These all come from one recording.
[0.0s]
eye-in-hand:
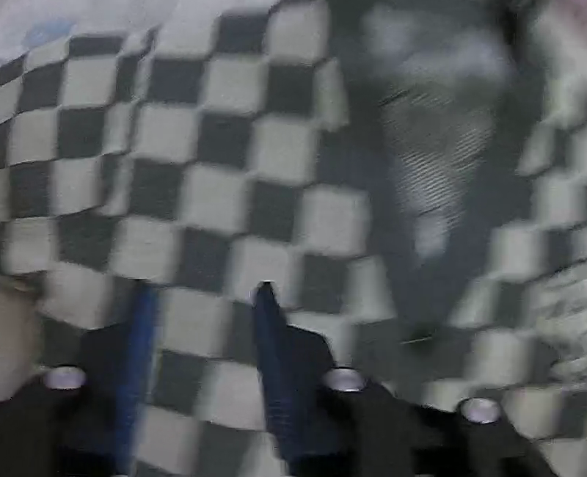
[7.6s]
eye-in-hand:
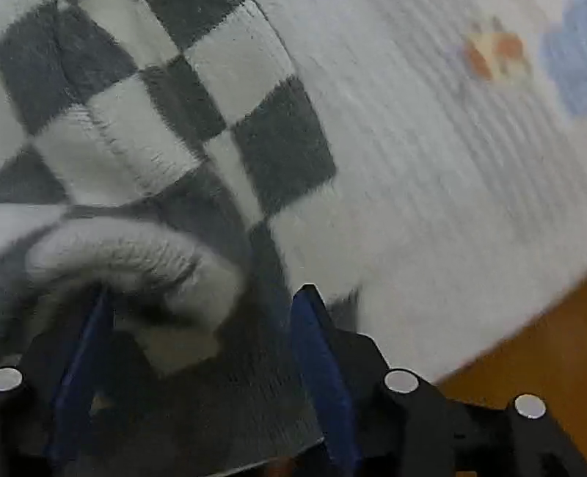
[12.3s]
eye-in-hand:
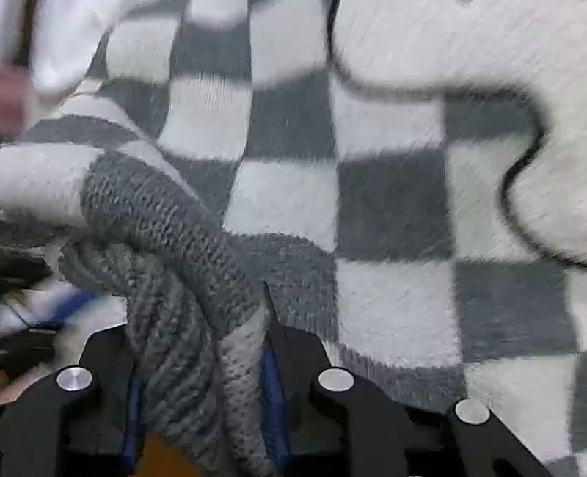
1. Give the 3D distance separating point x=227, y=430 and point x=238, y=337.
0.8 inches
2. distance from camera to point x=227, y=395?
3.6 inches
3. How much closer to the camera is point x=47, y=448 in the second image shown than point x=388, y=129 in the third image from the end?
12.4 inches
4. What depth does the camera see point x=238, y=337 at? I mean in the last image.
3.8 inches
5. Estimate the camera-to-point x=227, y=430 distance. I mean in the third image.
3.6 inches
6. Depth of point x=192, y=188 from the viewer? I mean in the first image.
14.9 inches
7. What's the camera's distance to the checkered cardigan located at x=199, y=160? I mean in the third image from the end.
15.1 inches
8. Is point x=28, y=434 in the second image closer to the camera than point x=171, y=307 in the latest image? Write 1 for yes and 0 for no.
1
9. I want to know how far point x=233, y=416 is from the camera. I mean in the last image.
3.6 inches
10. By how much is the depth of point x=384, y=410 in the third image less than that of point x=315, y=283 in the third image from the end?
11.4 inches
